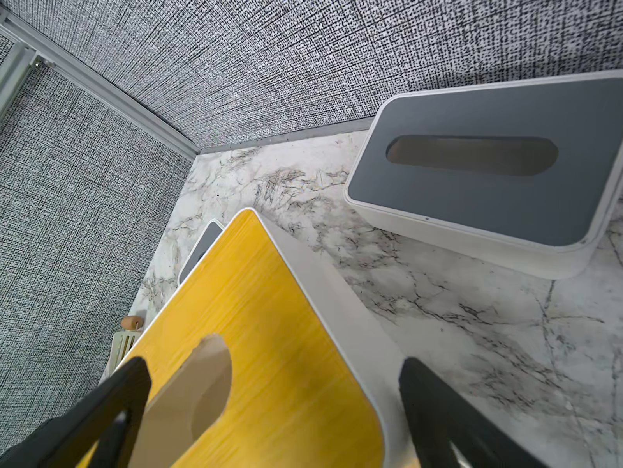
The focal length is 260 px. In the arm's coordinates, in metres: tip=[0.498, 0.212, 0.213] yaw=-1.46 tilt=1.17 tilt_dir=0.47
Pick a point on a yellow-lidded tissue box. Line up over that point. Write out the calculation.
Yellow-lidded tissue box: pixel (266, 325)
Where the gripper would land: (297, 379)
Gap right in the image ≈ -0.016 m
Gap up in the image ≈ 0.021 m
Image right, in the arm's axes = (cos(yaw), sin(yaw)) = (cos(-1.46), sin(-1.46)) = (0.111, -0.994)
Image up, in the arm's axes = (-sin(yaw), cos(yaw)) = (0.994, 0.111)
Move = gap right × image right + gap up × image up = -0.016 × (0.111, -0.994) + 0.021 × (0.994, 0.111) = (0.019, 0.018) m
Target = tip + move = (0.498, 0.212) + (0.019, 0.018) = (0.517, 0.230) m
Length of the move = √(0.019² + 0.018²) = 0.026 m
Lined up to begin with (within 0.02 m)? 0.026 ≥ 0.02, so no
